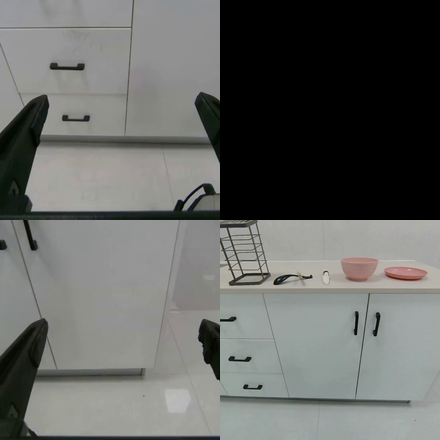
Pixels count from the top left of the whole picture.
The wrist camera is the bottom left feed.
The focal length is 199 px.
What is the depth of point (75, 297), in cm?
58.5
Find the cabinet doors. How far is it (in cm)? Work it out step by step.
Pixel: (99, 287)
Edges: (36, 294), (166, 294)
Apparent size = 166 - 36 = 130 px
True size ~ 37.5 cm
Distance from the camera = focal length * true size / apparent size = 199 * 37.5 / 130 = 57.4 cm
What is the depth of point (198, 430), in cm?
67.2
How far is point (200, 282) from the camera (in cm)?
120.5
